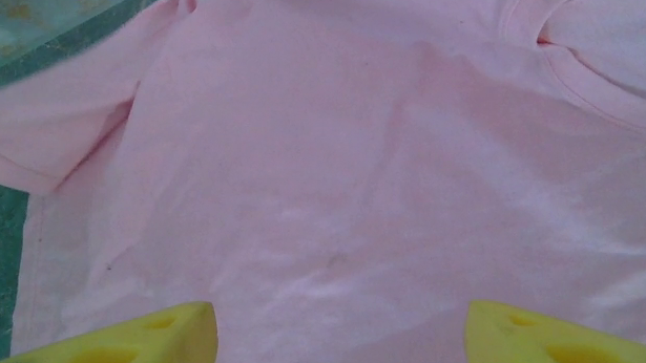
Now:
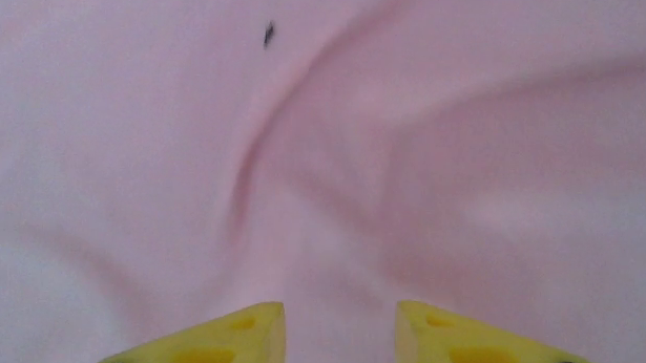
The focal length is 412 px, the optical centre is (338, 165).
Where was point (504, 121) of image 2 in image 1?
[247, 105]
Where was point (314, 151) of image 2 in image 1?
[190, 130]
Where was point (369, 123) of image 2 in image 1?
[207, 116]
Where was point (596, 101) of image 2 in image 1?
[272, 92]
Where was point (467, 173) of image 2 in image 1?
[237, 125]
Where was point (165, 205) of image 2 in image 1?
[137, 165]
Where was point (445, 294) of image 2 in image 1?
[231, 171]
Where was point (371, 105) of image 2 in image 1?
[208, 109]
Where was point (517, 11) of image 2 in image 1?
[249, 70]
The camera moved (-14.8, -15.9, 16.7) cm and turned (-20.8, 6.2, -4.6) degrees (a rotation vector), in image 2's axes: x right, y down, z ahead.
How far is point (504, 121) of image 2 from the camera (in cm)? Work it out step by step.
Same point in image 1: (247, 105)
Lens distortion: small
With the camera's turn undone = (247, 105) rotated by (20.8, -6.2, 4.6) degrees = (195, -80)
Shift in x = 195 - 504 = -309 px
Pixels from centre = 195 - 338 = -143 px
Depth = (focal length * move right - pixels from centre * move ahead) / shift = (412 * (-14.8) - (-143) * 16.7) / (-309) = (-6097.6 - (-2388.1)) / (-309) = -3709.5 / (-309) = 12.0 cm
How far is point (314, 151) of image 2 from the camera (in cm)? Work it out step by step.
Same point in image 1: (190, 130)
Lens distortion: small
With the camera's turn undone = (190, 130) rotated by (20.8, -6.2, 4.6) degrees = (127, -56)
Shift in y = -56 - 151 = -207 px
Pixels from centre = -56 - 165 = -221 px
Depth = (focal length * move down - pixels from centre * move ahead) / shift = (412 * (-15.9) - (-221) * 16.7) / (-207) = (-6550.8 - (-3690.7)) / (-207) = -2860.1 / (-207) = 13.8 cm
